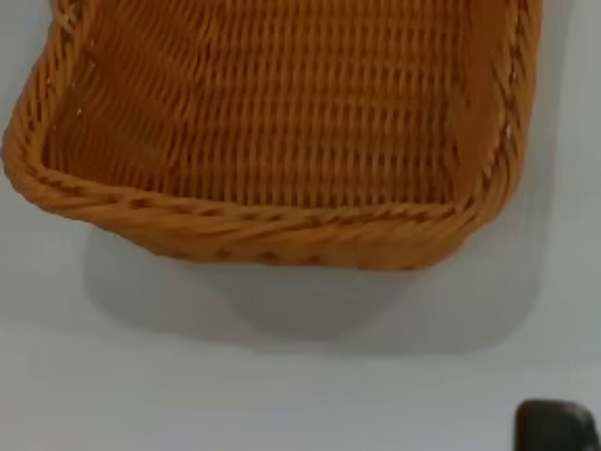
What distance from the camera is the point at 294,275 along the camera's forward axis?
54.1 centimetres

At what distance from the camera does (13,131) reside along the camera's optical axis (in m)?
0.48

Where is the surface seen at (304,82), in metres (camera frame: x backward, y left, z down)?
(-0.582, -0.002, -0.066)

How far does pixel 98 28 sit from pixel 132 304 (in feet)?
0.38

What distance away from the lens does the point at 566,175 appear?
544mm

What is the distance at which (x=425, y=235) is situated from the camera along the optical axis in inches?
17.12

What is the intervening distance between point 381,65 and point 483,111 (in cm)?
10.9

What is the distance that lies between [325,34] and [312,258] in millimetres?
140

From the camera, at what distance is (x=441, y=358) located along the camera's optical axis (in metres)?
0.51

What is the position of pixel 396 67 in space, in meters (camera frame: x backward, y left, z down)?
(-0.578, -0.044, -0.073)

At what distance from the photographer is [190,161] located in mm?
569

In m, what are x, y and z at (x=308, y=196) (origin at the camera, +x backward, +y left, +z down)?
(-0.548, -0.003, -0.013)

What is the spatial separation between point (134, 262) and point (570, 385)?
19.3cm

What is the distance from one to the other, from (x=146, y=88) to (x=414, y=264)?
0.479ft

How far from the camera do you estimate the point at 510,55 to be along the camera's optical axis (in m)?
0.47

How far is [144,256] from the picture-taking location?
557mm

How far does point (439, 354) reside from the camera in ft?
1.68

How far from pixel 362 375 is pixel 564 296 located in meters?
0.09
